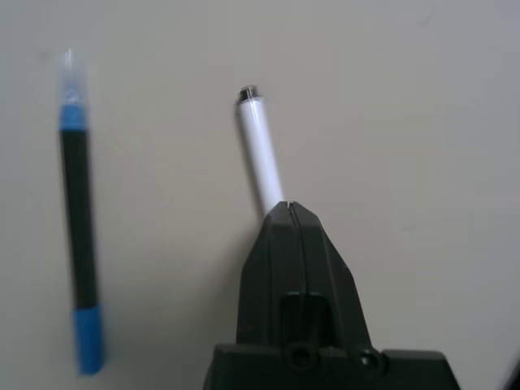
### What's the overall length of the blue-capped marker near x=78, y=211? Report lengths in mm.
about 170mm

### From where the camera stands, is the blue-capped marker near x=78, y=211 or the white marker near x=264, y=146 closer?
the white marker

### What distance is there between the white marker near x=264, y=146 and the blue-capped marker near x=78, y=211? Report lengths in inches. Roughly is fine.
about 4in

